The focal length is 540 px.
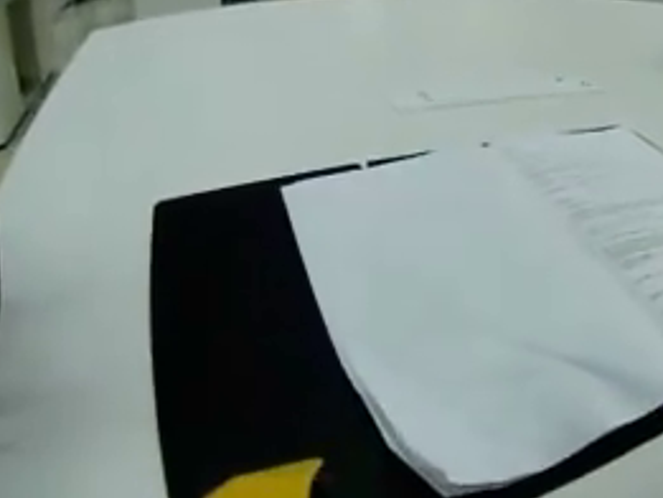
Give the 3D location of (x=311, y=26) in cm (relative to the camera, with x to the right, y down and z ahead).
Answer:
(-5.1, -36.4, 84.6)

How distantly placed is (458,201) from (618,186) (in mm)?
146

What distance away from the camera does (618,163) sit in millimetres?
439

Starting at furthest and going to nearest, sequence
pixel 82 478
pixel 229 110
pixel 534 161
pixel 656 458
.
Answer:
pixel 229 110
pixel 534 161
pixel 82 478
pixel 656 458

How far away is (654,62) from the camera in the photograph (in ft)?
2.40

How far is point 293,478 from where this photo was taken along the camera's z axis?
0.340ft

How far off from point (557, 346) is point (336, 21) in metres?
0.75

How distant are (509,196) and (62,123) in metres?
0.54

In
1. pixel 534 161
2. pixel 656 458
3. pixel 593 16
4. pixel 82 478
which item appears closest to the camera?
pixel 656 458

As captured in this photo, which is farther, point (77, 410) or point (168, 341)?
point (168, 341)

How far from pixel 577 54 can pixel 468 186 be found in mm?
485

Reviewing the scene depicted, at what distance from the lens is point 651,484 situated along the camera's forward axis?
0.21 meters

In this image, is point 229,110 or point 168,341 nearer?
point 168,341

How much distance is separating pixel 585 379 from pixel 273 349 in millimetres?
178

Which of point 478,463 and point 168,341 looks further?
point 168,341

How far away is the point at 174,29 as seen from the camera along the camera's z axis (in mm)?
899

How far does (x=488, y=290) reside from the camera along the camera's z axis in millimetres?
327

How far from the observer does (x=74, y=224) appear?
1.405ft

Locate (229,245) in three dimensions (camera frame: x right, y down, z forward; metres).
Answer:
(-0.076, -0.002, 0.392)

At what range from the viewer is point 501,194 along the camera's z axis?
1.346 feet

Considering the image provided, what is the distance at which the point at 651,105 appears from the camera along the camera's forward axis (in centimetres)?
57.8

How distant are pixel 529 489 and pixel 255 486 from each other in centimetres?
18.0

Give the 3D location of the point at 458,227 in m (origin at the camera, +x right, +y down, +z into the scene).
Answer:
(0.092, -0.016, 0.382)
